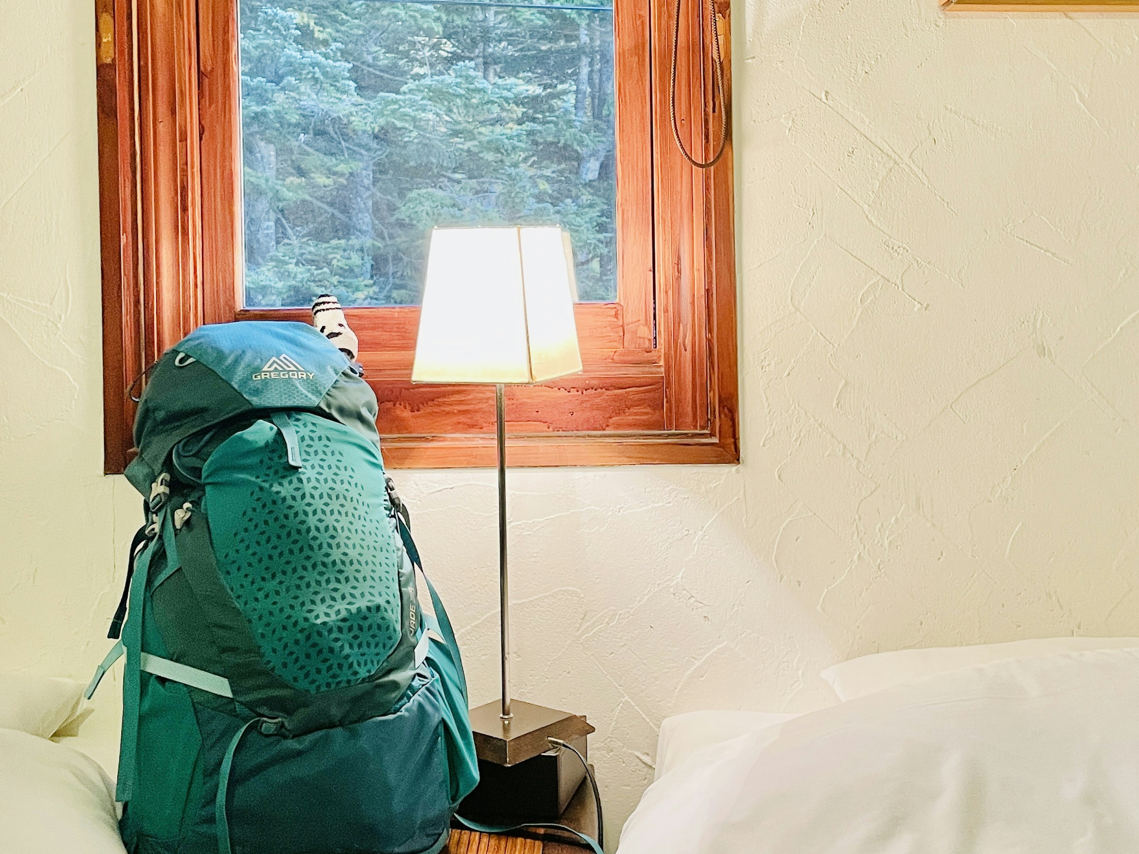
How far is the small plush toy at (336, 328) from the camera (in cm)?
165.1
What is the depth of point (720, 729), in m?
1.584
